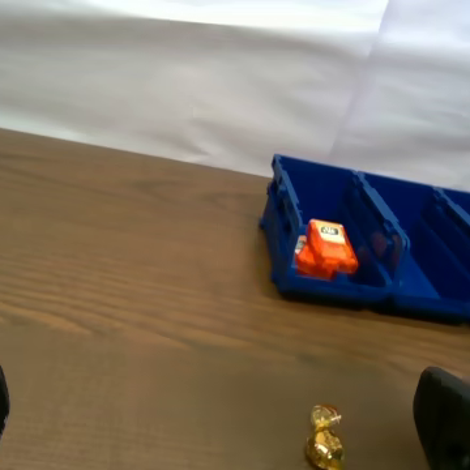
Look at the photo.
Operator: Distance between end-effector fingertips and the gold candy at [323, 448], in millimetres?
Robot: approximately 201mm
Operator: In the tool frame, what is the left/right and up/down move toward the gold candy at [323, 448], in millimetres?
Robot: right by 67mm; down by 157mm
